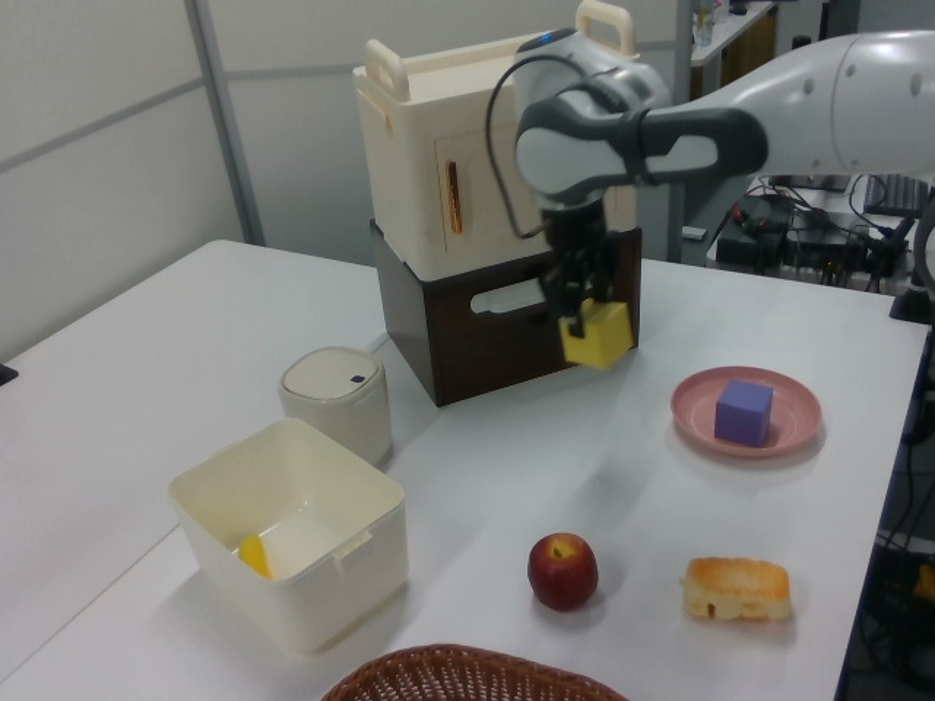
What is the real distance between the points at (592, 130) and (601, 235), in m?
0.24
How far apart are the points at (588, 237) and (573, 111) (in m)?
0.22
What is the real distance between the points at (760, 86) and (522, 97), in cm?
29.5
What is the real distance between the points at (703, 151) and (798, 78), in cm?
9.0
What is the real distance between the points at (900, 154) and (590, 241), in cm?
39.9
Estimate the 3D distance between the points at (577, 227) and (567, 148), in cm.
19.7
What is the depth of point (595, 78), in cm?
88.0
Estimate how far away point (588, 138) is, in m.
0.81
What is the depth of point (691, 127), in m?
0.74
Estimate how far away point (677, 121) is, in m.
0.75
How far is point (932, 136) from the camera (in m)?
0.64
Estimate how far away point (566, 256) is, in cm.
103.4
